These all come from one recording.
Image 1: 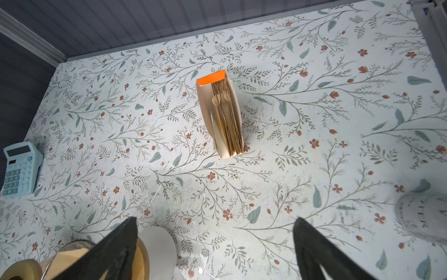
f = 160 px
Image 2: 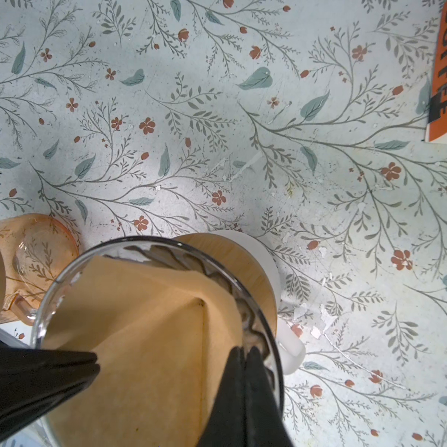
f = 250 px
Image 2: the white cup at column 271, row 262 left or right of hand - right
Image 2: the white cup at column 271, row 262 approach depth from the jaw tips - 13.7 centimetres
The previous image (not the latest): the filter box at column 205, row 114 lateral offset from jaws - left by 1.4 centimetres
